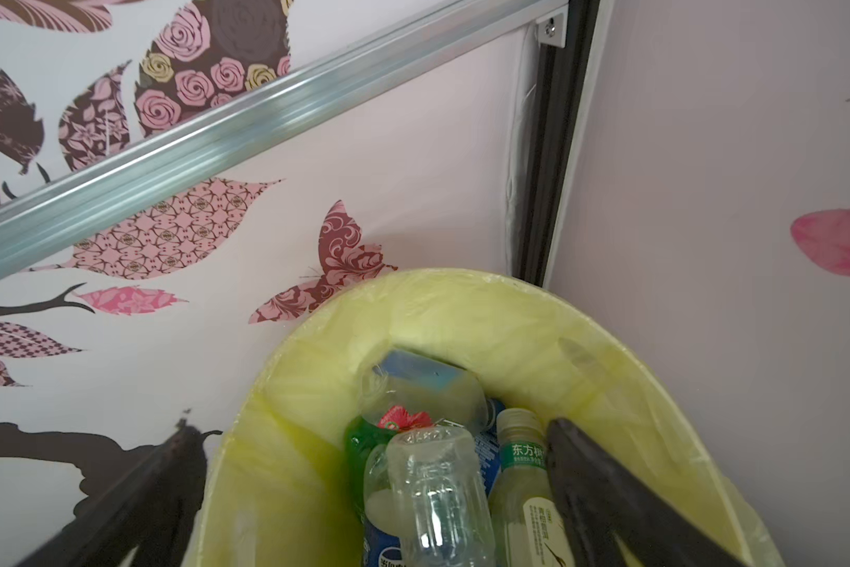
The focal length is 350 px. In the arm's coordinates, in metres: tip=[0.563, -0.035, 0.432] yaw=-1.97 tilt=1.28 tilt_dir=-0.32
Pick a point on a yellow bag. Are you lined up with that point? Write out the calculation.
Yellow bag: at (428, 289)
Going straight down, the gripper lands at: (443, 548)
Error right in the picture ≈ 0.016 m (measured parallel to the ground, though from here the point appears left of the landing spot)
Error up in the picture ≈ 0.139 m
Picture right, in the arm's axes = (cos(yaw), sin(yaw)) = (cos(-1.97), sin(-1.97)) = (-0.389, -0.921)
Picture up, in the arm's axes = (-sin(yaw), cos(yaw)) = (0.921, -0.389)
Move = error right × picture right + error up × picture up = 0.016 × (-0.389, -0.921) + 0.139 × (0.921, -0.389) = (0.122, -0.069) m
Target = tip + move = (0.563, -0.035) + (0.122, -0.069) = (0.685, -0.104) m
Length of the move = √(0.122² + (-0.069)²) = 0.140 m
Lined up (within 0.02 m)? 0.140 ≥ 0.02, so no
